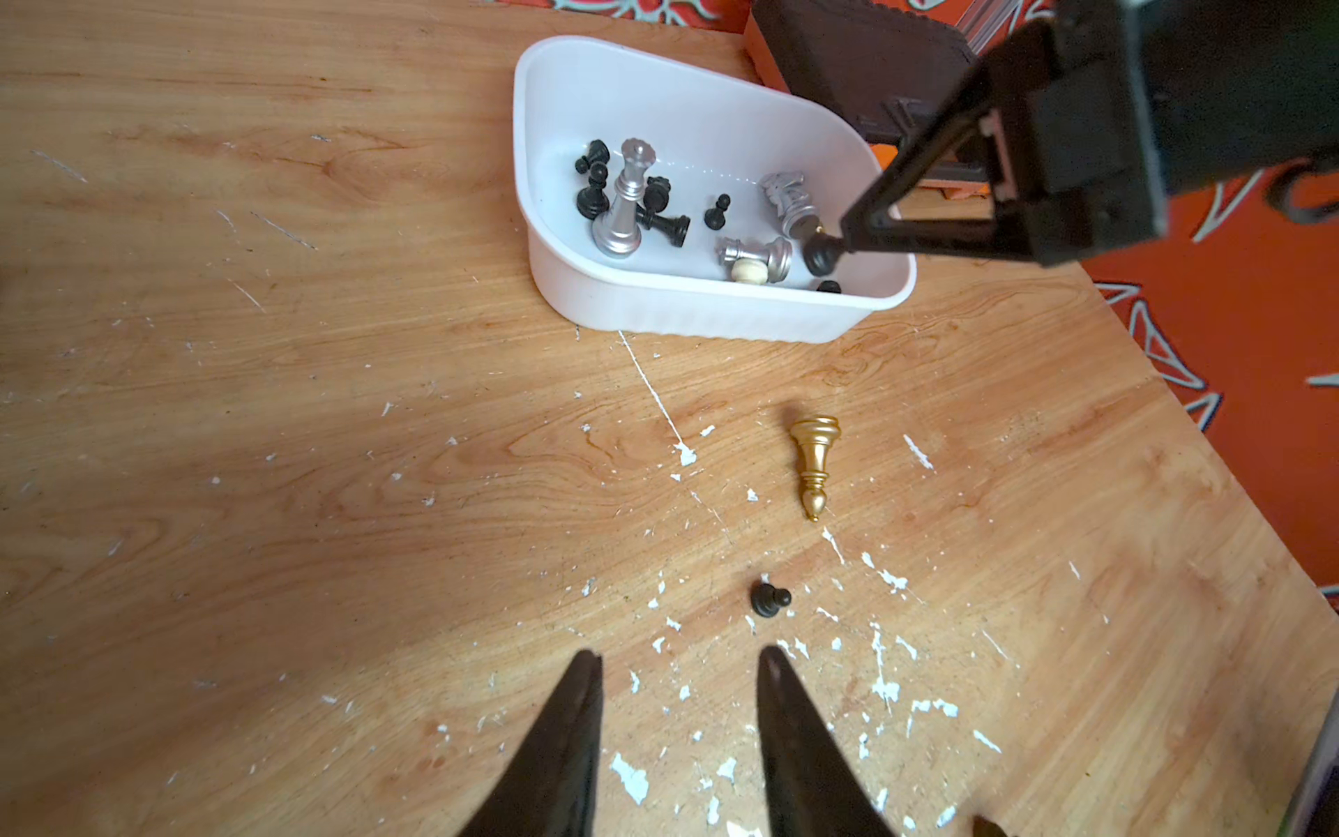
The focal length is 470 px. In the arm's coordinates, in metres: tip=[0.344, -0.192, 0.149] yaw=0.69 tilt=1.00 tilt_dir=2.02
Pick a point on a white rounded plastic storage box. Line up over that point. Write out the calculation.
White rounded plastic storage box: at (727, 132)
Where the gripper would land: (575, 670)
Error right in the picture ≈ 0.071 m
Error up in the picture ≈ 0.319 m
Picture right, in the arm's axes = (cos(yaw), sin(yaw)) = (cos(0.69), sin(0.69)) = (0.771, 0.637)
Picture up, in the arm's axes = (-sin(yaw), cos(yaw)) = (-0.637, 0.771)
Move = error right · picture right + error up · picture up = 0.071 · (0.771, 0.637) + 0.319 · (-0.637, 0.771) = (-0.148, 0.291) m
New position = tip + move = (0.344, -0.192) + (-0.148, 0.291) = (0.196, 0.099) m
Length of the move = √((-0.148)² + 0.291²) = 0.326 m
Lined up before moving (within 0.02 m)? 0.326 ≥ 0.02, so no
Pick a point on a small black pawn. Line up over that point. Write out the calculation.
Small black pawn: at (769, 597)
Where the gripper would land: (575, 670)
Error right in the picture ≈ 0.092 m
Error up in the picture ≈ 0.030 m
Picture right, in the arm's axes = (cos(yaw), sin(yaw)) = (cos(0.69), sin(0.69)) = (0.771, 0.637)
Picture up, in the arm's axes = (-sin(yaw), cos(yaw)) = (-0.637, 0.771)
Move = error right · picture right + error up · picture up = 0.092 · (0.771, 0.637) + 0.030 · (-0.637, 0.771) = (0.052, 0.082) m
New position = tip + move = (0.344, -0.192) + (0.052, 0.082) = (0.396, -0.110) m
Length of the move = √(0.052² + 0.082²) = 0.097 m
Lined up before moving (within 0.02 m)? 0.097 ≥ 0.02, so no
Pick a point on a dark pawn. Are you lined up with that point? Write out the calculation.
Dark pawn: at (653, 222)
Where the gripper would land: (575, 670)
Error right in the picture ≈ 0.025 m
Error up in the picture ≈ 0.246 m
Picture right, in the arm's axes = (cos(yaw), sin(yaw)) = (cos(0.69), sin(0.69)) = (0.771, 0.637)
Picture up, in the arm's axes = (-sin(yaw), cos(yaw)) = (-0.637, 0.771)
Move = error right · picture right + error up · picture up = 0.025 · (0.771, 0.637) + 0.246 · (-0.637, 0.771) = (-0.137, 0.206) m
New position = tip + move = (0.344, -0.192) + (-0.137, 0.206) = (0.207, 0.014) m
Length of the move = √((-0.137)² + 0.206²) = 0.247 m
Lined up (within 0.02 m)? 0.247 ≥ 0.02, so no
